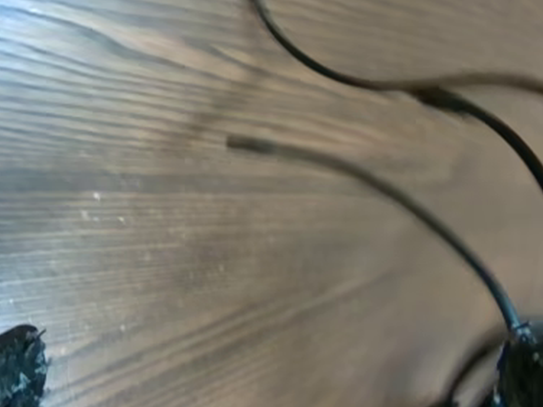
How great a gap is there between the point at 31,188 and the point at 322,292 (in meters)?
0.239

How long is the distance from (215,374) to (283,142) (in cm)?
16.5

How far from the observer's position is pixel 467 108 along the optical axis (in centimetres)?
45.6

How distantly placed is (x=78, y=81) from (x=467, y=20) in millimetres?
350

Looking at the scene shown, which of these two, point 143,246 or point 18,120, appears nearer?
point 18,120

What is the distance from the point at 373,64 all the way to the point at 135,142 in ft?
0.634

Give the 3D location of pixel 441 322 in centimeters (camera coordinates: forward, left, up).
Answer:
(55.1, -19.9, -14.0)

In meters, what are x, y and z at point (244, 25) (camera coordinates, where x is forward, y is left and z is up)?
(0.262, 0.015, 0.101)

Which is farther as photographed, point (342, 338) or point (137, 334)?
point (342, 338)

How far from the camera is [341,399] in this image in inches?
17.56

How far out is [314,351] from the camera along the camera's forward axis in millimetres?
396

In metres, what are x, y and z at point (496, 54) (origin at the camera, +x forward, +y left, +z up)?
(0.465, -0.228, 0.152)

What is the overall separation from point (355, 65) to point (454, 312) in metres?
0.368

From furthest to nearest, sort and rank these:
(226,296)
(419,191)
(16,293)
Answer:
(419,191)
(226,296)
(16,293)

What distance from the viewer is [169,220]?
0.871 feet

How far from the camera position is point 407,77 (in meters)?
0.378

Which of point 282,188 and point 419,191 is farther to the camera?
point 419,191

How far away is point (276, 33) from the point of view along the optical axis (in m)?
0.278

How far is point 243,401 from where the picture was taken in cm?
35.3

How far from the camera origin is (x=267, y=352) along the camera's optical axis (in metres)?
0.356

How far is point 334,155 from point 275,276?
0.322 feet

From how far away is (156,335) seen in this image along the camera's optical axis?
28.3 centimetres

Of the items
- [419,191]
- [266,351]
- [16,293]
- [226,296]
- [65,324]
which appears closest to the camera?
[16,293]
